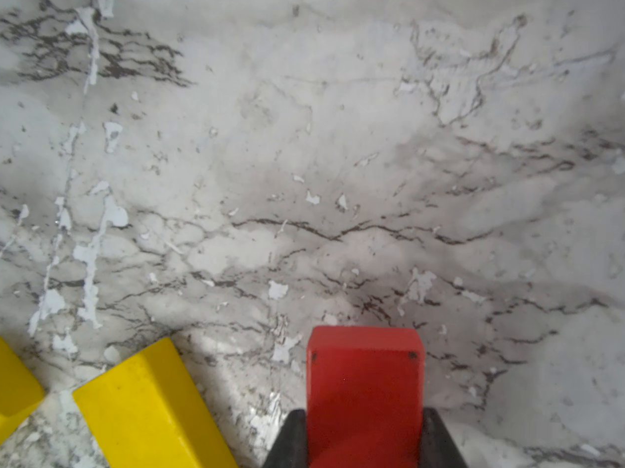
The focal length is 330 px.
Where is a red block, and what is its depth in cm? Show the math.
Pixel: (367, 362)
Endpoints: (307, 433), (420, 435)
Size in the image = sqrt((420 - 307)^2 + (435 - 433)^2) = 113 px
Real size ≈ 2.7 cm
Depth = focal length * real size / size in the image = 330 * 2.7 / 113 = 7.9 cm
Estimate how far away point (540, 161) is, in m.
0.105
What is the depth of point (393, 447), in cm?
8.1
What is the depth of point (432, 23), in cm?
10.4
